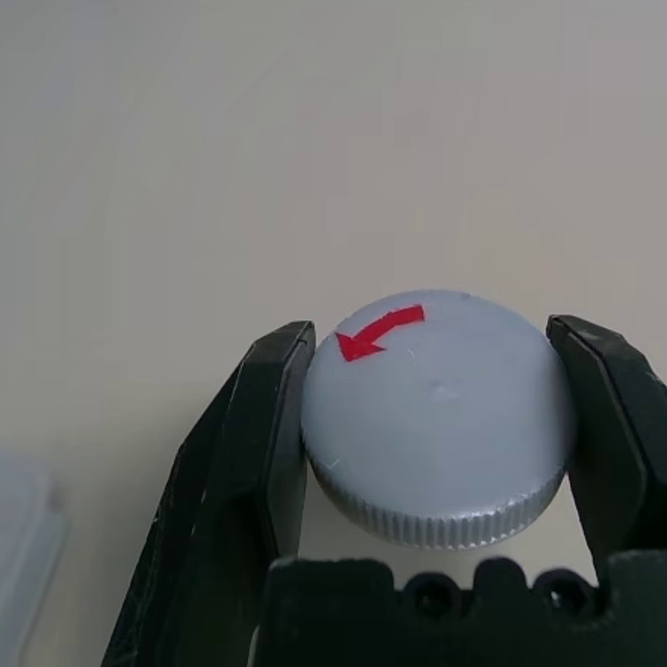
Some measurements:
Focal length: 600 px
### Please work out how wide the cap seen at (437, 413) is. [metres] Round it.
0.05 metres

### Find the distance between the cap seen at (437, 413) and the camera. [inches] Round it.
4 inches

